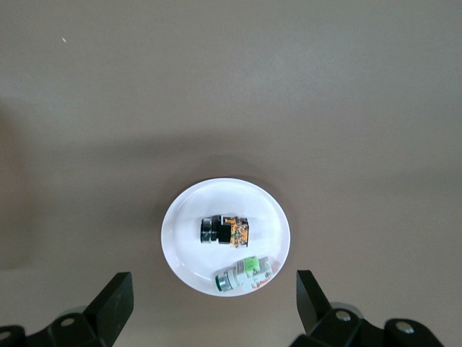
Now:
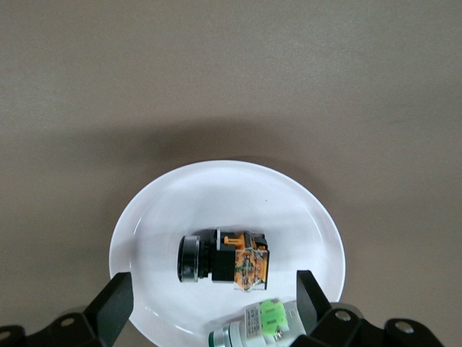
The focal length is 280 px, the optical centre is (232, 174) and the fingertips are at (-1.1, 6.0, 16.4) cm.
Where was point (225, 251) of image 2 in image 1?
[225, 225]
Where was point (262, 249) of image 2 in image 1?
[245, 225]
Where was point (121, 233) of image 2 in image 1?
[168, 216]
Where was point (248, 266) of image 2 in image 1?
[238, 234]
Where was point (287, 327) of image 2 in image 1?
[259, 268]
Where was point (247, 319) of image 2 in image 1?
[237, 266]
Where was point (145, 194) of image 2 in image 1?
[182, 195]
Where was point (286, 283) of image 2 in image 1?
[260, 246]
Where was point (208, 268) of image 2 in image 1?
[216, 235]
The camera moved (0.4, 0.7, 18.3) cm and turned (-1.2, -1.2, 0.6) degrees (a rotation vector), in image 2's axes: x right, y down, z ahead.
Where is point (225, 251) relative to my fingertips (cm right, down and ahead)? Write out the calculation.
Match in image 1: (225, 225)
Lens distortion: small
Without the rotation = (225, 225) rotated by (1.2, 1.2, -0.6) degrees = (231, 219)
Disparity in y = 219 − 251 = -32 px
Pixels from centre = 219 − 174 = 45 px
Depth = (focal length × move down − pixels from centre × move ahead) ÷ disparity = (280 × 0.7 − 45 × 18.3) ÷ (-32) = (196 − 823.5) ÷ (-32) = -627.5 ÷ (-32) = 19.6 cm
Right of the camera = (x − centre x) × depth ÷ focal length = (225 − 232) × 19.6 ÷ 280 = -0.5 cm
Down from the camera = (y − centre y) × depth ÷ focal length = (251 − 174) × 19.6 ÷ 280 = 5.4 cm
From the fingertips = (right, down, depth) − fingertips = (-0.5, 5.4, 19.6) − (-1.1, 6.0, 16.4) = (0.6, -0.6, 3.2) cm
Is that point where the fingertips would close? no
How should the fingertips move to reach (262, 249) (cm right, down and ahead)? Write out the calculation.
Match in image 1: (245, 225)
Lens distortion: small
Without the rotation = (245, 225) rotated by (1.2, 1.2, -0.6) degrees = (251, 219)
Disparity in y = 219 − 249 = -30 px
Pixels from centre = 219 − 174 = 45 px
Depth = (focal length × move down − pixels from centre × move ahead) ÷ disparity = (280 × 0.7 − 45 × 18.3) ÷ (-30) = (196 − 823.5) ÷ (-30) = -627.5 ÷ (-30) = 20.9 cm
Right of the camera = (x − centre x) × depth ÷ focal length = (262 − 232) × 20.9 ÷ 280 = 2.2 cm
Down from the camera = (y − centre y) × depth ÷ focal length = (249 − 174) × 20.9 ÷ 280 = 5.6 cm
From the fingertips = (right, down, depth) − fingertips = (2.2, 5.6, 20.9) − (-1.1, 6.0, 16.4) = (3.3, -0.4, 4.5) cm
Is that point where the fingertips would close? no
